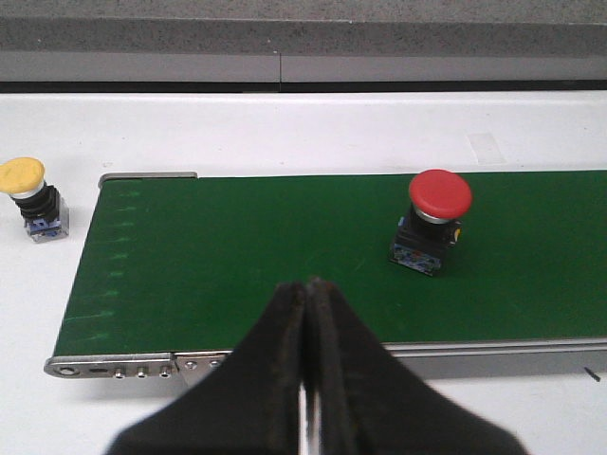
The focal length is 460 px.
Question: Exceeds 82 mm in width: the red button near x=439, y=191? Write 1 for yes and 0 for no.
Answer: 0

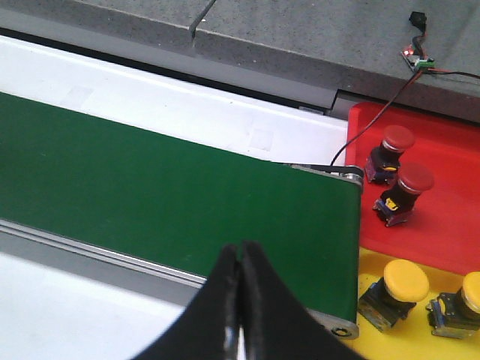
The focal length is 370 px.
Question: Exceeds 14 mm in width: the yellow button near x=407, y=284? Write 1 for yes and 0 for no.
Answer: 1

